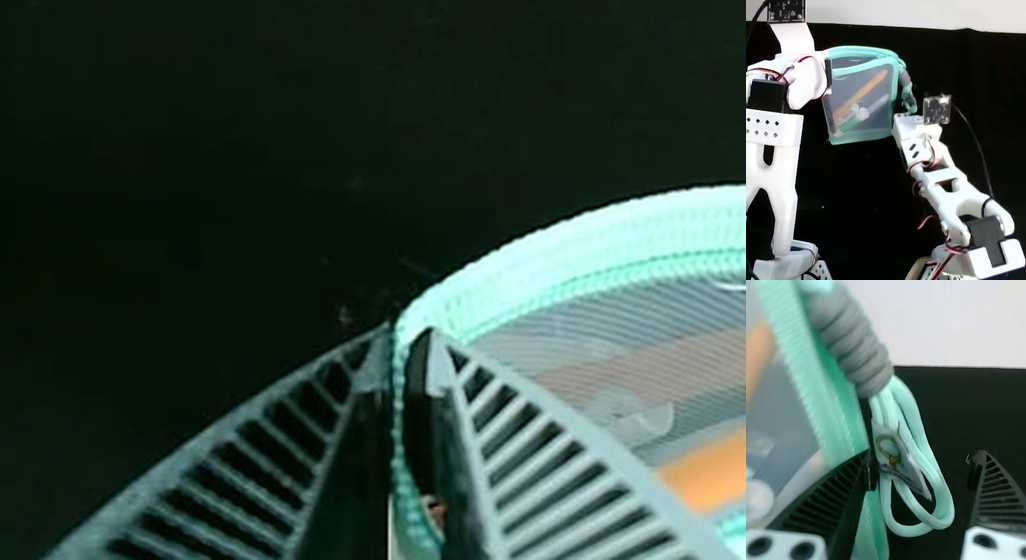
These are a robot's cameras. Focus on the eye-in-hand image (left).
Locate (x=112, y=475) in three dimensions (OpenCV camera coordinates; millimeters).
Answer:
(-68, 51, 293)

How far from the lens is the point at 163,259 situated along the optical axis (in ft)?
0.983

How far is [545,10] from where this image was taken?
0.985 ft

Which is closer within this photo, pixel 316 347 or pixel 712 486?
pixel 712 486

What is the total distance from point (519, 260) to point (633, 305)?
21mm

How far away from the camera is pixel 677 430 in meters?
0.171

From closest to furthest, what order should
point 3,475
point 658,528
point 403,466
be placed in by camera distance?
point 658,528, point 403,466, point 3,475

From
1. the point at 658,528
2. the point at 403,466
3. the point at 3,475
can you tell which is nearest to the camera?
the point at 658,528

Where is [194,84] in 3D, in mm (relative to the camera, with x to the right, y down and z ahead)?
(-51, -56, 304)

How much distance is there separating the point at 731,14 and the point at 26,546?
0.800ft

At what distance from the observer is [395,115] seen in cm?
29.9

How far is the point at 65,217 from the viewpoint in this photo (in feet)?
0.998

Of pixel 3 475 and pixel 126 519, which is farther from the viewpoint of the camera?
pixel 3 475

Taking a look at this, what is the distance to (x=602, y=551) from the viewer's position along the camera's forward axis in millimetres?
97

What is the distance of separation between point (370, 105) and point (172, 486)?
20.3 centimetres

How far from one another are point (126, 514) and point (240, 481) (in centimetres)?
1.2

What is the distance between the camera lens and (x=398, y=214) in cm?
29.7

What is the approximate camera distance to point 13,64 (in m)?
0.310

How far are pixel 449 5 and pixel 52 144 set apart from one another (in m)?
0.119

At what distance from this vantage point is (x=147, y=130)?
0.304 meters

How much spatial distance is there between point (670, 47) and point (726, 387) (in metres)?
0.158

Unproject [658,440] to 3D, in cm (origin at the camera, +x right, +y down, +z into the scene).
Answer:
(4.7, 2.7, 17.1)

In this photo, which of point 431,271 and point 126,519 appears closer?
point 126,519
